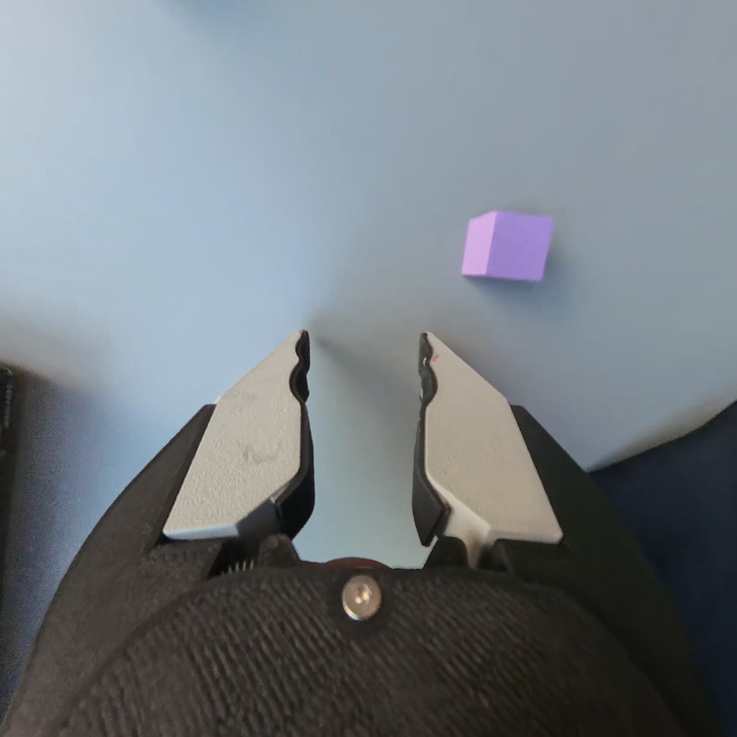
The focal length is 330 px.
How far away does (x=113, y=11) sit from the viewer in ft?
0.384

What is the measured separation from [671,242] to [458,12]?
147mm

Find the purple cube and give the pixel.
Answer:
(507, 246)

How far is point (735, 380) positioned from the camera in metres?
0.199

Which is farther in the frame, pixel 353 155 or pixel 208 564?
pixel 353 155

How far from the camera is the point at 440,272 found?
0.521ft

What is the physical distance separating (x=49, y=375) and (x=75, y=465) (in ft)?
0.148

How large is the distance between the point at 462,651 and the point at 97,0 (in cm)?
21.3

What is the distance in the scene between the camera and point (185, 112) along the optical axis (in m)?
0.128

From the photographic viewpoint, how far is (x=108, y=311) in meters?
0.143

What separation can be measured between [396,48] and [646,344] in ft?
0.623

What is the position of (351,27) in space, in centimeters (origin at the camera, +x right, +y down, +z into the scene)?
(-0.7, -13.3, 12.8)

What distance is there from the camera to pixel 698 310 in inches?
7.19

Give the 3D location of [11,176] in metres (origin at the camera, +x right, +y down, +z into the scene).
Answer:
(-0.138, -0.074, 0.126)

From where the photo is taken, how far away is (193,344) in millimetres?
152

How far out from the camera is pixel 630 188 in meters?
0.159

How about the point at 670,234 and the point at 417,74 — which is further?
the point at 670,234
